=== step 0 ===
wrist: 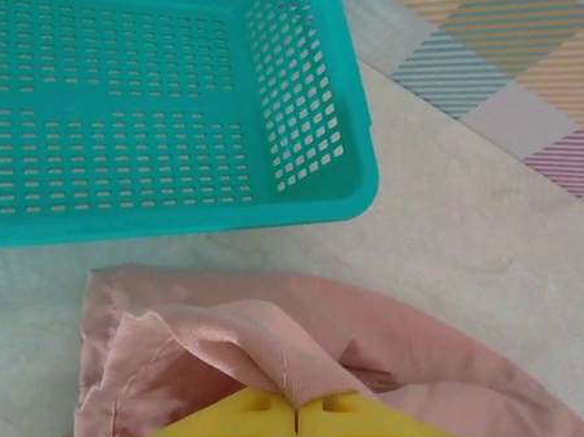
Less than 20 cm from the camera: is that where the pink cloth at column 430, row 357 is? no
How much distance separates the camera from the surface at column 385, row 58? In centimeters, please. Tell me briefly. Estimated at 48.4 cm.
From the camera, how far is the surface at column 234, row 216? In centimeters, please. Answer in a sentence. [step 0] The surface at column 234, row 216 sits about 27.8 cm away.
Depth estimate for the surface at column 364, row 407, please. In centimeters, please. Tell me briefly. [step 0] About 7.8 cm.
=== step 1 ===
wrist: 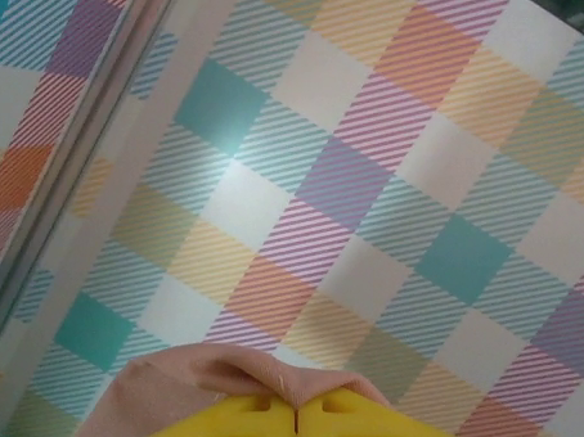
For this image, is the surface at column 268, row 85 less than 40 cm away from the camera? no
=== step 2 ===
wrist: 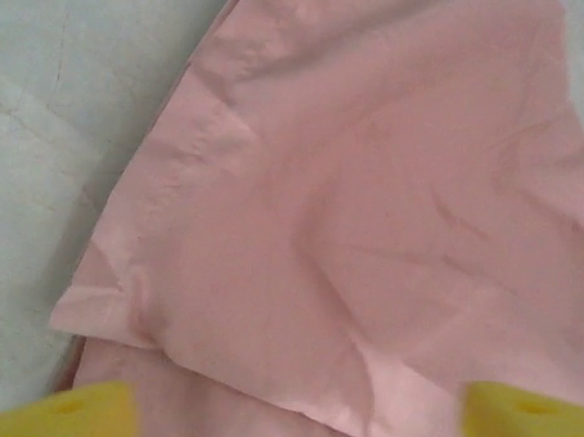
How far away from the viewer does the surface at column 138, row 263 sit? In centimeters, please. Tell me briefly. 19.1 cm, roughly.
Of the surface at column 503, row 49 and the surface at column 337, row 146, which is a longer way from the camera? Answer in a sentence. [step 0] It's the surface at column 503, row 49.
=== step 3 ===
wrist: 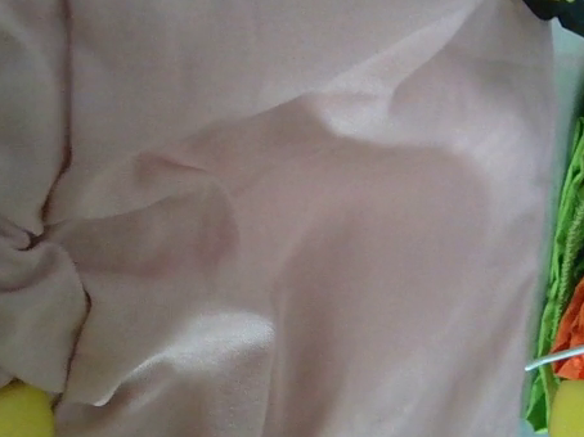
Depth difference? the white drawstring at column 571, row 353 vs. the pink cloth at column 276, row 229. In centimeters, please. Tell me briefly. About 19.5 cm further away.
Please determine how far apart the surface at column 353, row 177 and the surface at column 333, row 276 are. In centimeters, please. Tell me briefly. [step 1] approx 12.8 cm
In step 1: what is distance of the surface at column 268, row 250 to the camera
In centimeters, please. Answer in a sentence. The depth is 63.3 cm.
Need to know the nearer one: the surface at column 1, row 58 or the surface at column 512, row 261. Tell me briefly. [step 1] Looks like the surface at column 1, row 58.
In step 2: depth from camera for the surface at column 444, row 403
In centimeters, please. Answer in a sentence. The surface at column 444, row 403 sits about 26.6 cm away.
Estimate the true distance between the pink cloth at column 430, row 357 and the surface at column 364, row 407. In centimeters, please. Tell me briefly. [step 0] Close to 34.4 cm.
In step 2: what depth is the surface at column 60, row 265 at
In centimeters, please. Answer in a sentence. I'd say 18.7 cm.
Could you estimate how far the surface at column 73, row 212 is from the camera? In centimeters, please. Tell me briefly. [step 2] Around 19.1 cm.
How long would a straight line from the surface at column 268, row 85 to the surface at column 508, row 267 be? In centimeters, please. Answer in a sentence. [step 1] It's about 36.4 cm.
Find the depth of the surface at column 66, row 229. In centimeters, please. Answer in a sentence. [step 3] Its depth is about 11.0 cm.
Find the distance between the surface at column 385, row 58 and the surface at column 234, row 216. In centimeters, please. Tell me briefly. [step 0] Looks like 28.4 cm.
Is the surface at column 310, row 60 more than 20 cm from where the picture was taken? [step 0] yes
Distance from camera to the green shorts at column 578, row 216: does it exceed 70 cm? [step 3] no
